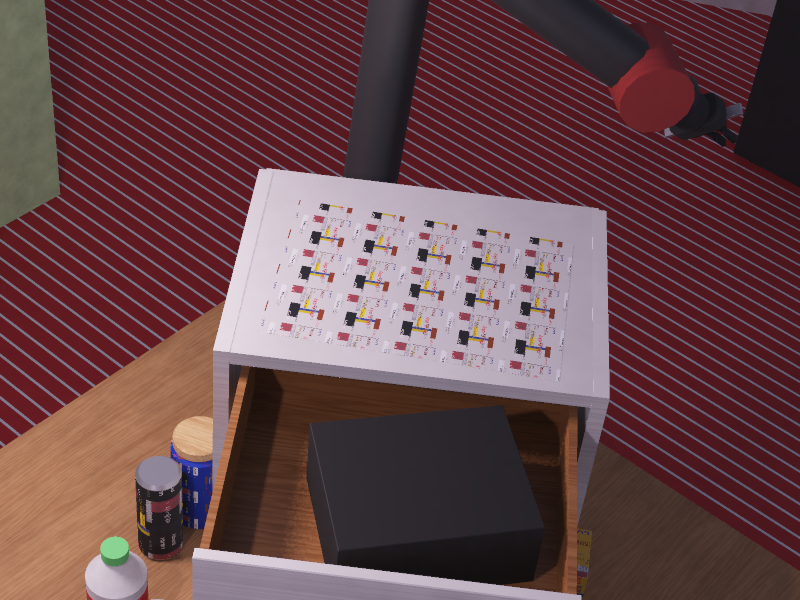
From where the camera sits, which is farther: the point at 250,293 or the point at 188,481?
the point at 188,481

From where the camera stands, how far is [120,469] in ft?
6.360

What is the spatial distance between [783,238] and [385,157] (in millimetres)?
2237

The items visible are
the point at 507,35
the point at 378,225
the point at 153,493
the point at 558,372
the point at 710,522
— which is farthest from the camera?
the point at 507,35

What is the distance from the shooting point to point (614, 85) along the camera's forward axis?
70.32 inches

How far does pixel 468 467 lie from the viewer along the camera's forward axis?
1.436 metres

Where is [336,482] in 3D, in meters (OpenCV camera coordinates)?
(-0.058, 0.166, 1.410)

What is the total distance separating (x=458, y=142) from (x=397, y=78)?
2.281m

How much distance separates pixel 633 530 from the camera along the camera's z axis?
6.350ft

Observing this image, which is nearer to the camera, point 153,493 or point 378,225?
point 378,225

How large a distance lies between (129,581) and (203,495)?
0.185 m

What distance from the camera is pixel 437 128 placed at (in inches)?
160.98

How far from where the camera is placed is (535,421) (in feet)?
5.235

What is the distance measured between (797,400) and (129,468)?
76.48 inches

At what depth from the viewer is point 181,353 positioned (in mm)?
2097

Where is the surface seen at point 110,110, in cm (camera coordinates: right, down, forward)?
(-75.2, -49.2, 402.6)

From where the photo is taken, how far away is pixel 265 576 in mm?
1335
